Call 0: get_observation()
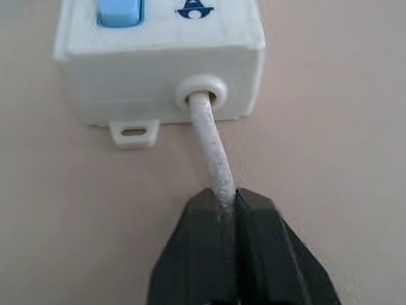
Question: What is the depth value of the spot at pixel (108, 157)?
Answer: Roughly 11.5 cm.

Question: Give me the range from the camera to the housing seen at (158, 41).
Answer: Roughly 9.4 cm.

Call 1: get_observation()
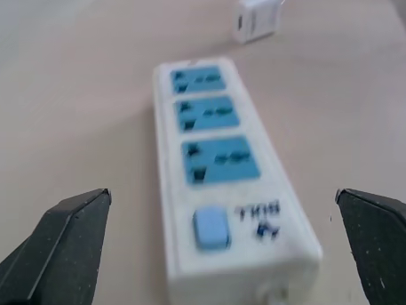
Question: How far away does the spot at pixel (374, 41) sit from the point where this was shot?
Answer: Roughly 32.3 cm.

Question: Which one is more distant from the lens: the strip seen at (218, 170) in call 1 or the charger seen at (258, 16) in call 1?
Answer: The charger.

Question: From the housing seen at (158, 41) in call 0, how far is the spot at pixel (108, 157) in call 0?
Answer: Roughly 4.2 cm.

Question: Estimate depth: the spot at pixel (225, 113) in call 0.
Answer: Roughly 11.5 cm.

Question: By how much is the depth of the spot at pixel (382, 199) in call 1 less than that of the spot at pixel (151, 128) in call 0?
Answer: 2.8 cm.

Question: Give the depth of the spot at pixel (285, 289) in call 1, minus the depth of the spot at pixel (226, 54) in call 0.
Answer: 3.4 cm.

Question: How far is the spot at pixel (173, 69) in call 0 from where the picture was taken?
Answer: Roughly 10.1 cm.

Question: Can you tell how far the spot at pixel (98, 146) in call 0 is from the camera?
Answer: Roughly 11.7 cm.

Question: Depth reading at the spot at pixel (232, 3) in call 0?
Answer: Roughly 10.6 cm.

